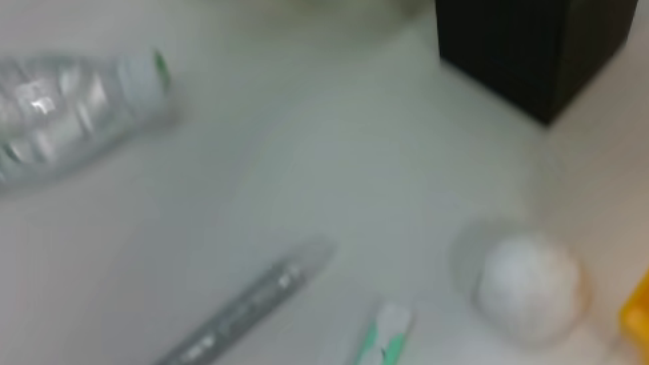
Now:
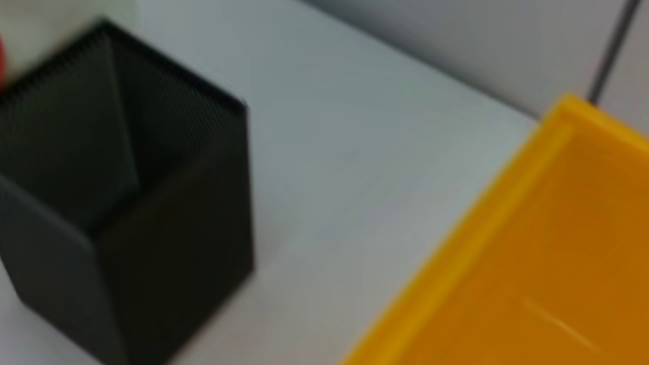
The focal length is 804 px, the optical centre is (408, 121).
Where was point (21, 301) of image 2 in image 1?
[442, 60]
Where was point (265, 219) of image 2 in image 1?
hidden
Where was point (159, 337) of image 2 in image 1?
[567, 87]
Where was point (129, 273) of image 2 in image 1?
[570, 31]
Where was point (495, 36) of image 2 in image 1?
out of view
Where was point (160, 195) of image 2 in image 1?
out of view
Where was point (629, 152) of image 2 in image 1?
out of view
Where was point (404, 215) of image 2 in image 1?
out of view
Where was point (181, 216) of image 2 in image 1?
out of view
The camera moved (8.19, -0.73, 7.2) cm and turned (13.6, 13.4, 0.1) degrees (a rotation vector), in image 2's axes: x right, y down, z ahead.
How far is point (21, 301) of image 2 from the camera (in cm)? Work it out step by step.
In image 1: (442, 60)
Lens distortion: small
With the camera's turn undone = (442, 60) rotated by (-13.6, -13.4, -0.1) degrees = (251, 254)
Parallax in x = 251 - 21 = 230 px
Pixels from centre = 251 - 408 = -157 px
Depth = (focal length · move right - pixels from centre · move ahead) / parallax = (804 · 8.19 - (-157) · 7.2) / 230 = (6584.76 - (-1130.4)) / 230 = 7715.16 / 230 = 33.5 cm
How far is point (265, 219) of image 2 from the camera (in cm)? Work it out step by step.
In image 1: hidden, so can't triangulate
Depth ≈ 39.1 cm
